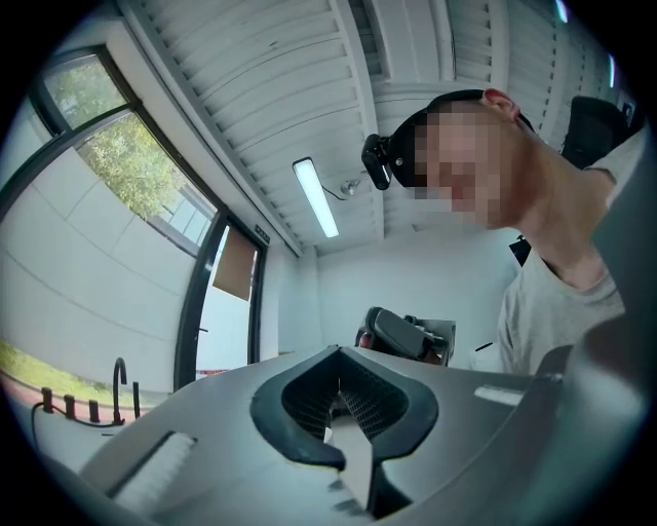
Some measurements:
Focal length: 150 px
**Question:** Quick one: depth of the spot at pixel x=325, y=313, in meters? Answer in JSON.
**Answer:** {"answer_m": 2.308}

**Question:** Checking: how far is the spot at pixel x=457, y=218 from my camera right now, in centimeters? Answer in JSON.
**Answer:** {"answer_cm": 233.9}

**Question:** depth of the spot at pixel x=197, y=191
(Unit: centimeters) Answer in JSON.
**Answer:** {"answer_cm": 147.5}

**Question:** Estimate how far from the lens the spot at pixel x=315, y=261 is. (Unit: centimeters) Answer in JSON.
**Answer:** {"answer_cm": 277.6}

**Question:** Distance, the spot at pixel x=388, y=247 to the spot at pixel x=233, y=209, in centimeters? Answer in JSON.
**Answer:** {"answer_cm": 251.6}

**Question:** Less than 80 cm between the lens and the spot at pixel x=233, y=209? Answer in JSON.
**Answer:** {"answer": false}

